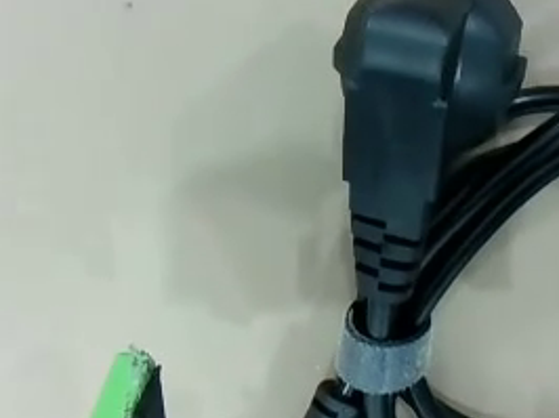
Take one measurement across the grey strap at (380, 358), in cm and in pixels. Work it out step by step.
Real size: about 1.9 cm
Edges: (339, 348), (425, 369)
Size in the image = sqrt((425 - 339)^2 + (369 - 348)^2) = 89 px
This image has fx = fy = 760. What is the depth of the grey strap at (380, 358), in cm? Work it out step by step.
Depth = focal length * real size / size in the image = 760 * 1.9 / 89 = 16.2 cm
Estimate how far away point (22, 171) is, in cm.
17.2
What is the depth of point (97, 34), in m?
0.16
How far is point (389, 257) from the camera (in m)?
0.14
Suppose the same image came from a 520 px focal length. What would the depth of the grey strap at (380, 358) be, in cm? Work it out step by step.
Depth = focal length * real size / size in the image = 520 * 1.9 / 89 = 11.1 cm
